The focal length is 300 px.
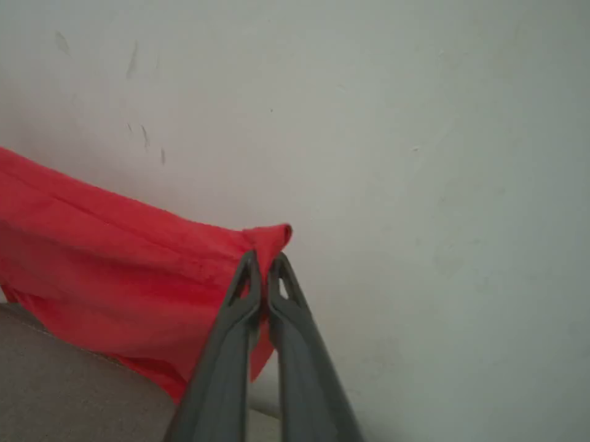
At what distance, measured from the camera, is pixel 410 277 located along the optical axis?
0.285m

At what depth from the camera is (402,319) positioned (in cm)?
31.2

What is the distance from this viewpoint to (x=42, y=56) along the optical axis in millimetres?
223

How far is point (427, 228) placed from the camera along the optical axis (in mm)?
258

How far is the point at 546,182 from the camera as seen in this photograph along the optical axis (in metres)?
0.228

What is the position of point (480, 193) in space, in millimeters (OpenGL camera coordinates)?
(137, 21, -237)

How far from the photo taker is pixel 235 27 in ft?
0.658

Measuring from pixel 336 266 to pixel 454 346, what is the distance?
5.99 inches

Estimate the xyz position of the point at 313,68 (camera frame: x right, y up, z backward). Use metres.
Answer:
(0.012, 0.104, -0.208)

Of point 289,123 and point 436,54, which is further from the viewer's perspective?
point 289,123

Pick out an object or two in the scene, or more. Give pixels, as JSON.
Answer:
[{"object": "garment", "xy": [76, 245]}]

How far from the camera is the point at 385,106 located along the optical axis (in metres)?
0.215

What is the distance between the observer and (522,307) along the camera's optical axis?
285mm

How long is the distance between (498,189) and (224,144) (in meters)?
0.210

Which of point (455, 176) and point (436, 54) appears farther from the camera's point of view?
point (455, 176)

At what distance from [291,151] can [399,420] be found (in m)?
0.382

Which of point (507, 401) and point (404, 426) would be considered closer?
point (507, 401)
